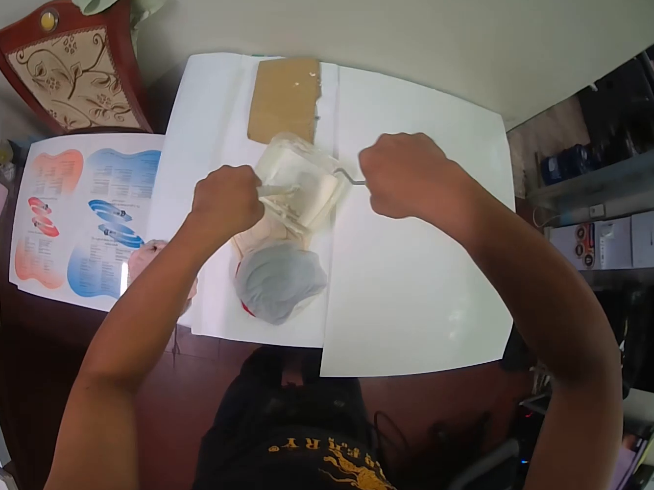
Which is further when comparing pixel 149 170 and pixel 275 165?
pixel 149 170

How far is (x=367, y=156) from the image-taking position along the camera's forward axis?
0.295m

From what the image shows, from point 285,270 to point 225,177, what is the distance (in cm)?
24.8

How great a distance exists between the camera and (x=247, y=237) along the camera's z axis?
55.1cm

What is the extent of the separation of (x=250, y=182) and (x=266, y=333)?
31.1 centimetres

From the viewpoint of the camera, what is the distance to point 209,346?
1.151 m

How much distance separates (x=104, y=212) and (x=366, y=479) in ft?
2.786

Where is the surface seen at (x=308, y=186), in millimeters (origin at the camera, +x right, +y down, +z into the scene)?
(-35, -114, 580)

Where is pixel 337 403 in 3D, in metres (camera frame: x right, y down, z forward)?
(0.028, 0.281, 0.482)

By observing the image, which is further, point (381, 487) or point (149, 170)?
point (149, 170)

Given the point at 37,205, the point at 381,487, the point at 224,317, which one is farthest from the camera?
the point at 37,205

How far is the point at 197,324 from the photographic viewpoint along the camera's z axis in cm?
52.3

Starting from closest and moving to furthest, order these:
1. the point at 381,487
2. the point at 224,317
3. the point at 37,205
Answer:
1. the point at 381,487
2. the point at 224,317
3. the point at 37,205

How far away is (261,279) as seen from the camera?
0.544m

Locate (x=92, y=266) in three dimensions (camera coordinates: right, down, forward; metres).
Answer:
(-0.642, 0.069, 0.643)

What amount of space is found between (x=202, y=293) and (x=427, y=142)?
0.464 m

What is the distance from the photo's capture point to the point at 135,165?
69.7 centimetres

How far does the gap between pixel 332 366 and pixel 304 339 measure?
0.272 feet

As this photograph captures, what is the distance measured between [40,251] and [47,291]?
0.128 meters

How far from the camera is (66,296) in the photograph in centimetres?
61.8

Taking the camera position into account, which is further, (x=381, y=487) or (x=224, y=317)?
(x=224, y=317)

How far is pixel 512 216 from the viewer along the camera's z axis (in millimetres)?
214

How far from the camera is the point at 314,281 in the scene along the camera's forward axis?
1.874 ft
